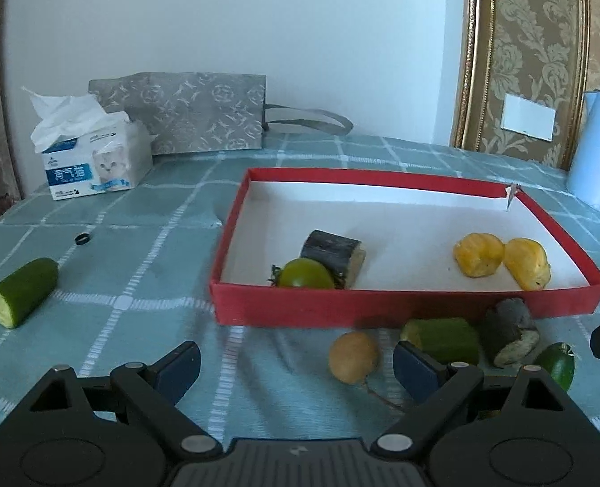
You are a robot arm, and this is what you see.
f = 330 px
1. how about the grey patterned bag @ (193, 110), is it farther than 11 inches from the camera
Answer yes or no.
Yes.
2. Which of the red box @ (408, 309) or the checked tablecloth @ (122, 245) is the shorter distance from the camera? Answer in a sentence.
Out of the red box @ (408, 309) and the checked tablecloth @ (122, 245), closest to the camera is the red box.
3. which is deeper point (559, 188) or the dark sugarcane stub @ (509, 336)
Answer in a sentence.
Seen from the camera, of point (559, 188) and the dark sugarcane stub @ (509, 336) the further one is point (559, 188).
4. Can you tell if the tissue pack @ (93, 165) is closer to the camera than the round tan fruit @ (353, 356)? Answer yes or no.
No.
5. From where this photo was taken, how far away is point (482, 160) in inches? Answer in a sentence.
The camera sees point (482, 160) at a depth of 22.6 inches.
